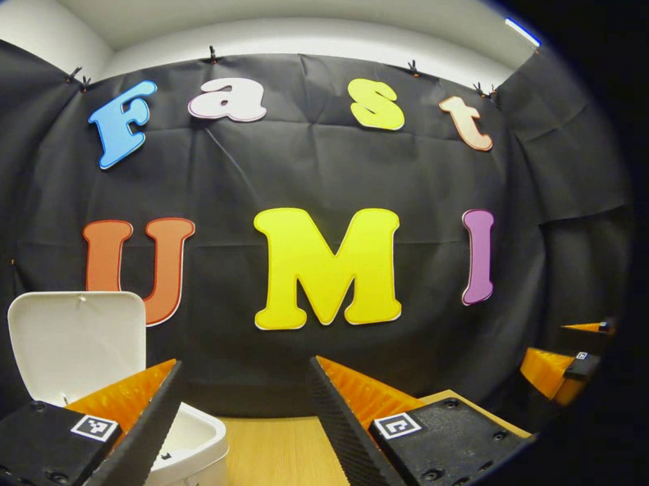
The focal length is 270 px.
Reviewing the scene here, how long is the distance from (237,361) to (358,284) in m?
0.335

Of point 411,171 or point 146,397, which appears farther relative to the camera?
point 411,171

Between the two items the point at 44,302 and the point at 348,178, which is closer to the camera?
the point at 44,302

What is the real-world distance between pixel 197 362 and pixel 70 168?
720mm

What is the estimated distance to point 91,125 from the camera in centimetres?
50.0

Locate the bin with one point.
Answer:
(175,452)

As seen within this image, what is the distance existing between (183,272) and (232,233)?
0.492 feet

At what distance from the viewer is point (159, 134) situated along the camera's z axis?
552mm

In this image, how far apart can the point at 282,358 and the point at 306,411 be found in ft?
0.649

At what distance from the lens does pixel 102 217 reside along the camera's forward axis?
1.566 ft

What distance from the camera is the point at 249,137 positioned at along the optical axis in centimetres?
60.8

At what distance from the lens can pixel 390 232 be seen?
2.074 ft

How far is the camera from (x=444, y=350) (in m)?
0.623

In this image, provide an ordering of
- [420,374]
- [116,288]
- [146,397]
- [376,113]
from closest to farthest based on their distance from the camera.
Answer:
[146,397]
[116,288]
[420,374]
[376,113]

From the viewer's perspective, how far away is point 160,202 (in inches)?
20.63

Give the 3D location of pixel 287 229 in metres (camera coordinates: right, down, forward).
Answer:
(-0.081, -0.033, 0.577)

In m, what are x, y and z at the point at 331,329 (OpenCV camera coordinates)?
(0.022, 0.217, 0.563)

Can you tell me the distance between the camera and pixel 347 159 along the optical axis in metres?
0.657
